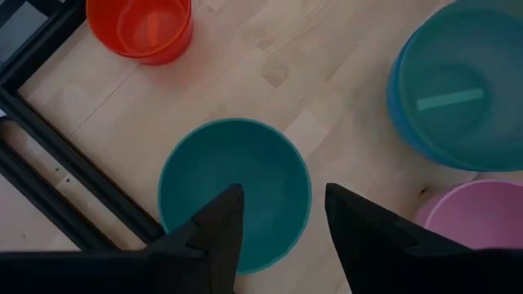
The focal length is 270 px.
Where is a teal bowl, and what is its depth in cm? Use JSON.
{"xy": [234, 151], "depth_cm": 30.3}
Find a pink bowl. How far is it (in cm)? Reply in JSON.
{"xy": [472, 215], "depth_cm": 30.3}
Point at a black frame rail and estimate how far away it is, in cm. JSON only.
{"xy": [62, 23], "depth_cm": 33.6}
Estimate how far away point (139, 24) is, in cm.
34.5
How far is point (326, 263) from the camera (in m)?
0.319
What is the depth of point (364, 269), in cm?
7.5
